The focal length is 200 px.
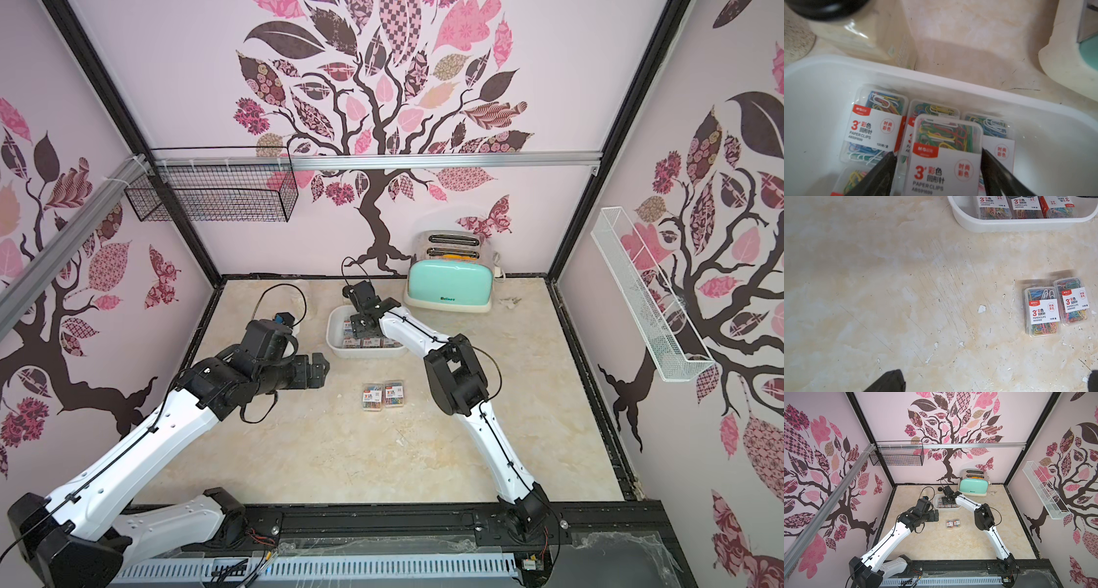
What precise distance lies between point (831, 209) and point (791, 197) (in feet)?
0.167

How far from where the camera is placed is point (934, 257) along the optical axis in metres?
0.311

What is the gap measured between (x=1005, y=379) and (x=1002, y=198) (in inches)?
9.99

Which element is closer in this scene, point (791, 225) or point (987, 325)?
point (987, 325)

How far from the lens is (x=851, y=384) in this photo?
30.0 centimetres

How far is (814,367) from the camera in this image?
0.303 m

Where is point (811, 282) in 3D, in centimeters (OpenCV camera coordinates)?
(-16.3, -1.7, 31.3)

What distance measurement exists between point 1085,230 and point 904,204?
31.6 centimetres

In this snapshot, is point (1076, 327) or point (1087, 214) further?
point (1076, 327)

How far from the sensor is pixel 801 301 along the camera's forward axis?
1.021 ft

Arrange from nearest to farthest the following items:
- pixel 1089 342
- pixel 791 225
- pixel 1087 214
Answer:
pixel 1087 214 < pixel 1089 342 < pixel 791 225

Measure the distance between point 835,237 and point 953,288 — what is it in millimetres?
177

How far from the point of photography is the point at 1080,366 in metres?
0.286

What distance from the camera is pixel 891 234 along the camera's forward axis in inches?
12.46

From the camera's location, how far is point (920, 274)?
310 mm

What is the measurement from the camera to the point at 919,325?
303 millimetres

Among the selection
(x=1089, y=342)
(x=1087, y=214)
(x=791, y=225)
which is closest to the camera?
(x=1087, y=214)

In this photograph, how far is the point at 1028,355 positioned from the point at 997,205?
21.8 cm

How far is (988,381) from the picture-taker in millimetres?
292

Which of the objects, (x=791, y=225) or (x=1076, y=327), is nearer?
(x=1076, y=327)

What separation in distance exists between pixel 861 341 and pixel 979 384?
0.169m

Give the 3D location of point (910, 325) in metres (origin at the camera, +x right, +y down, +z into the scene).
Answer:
(-0.038, 0.040, 0.303)

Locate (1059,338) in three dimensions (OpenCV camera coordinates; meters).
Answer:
(0.188, 0.067, 0.292)
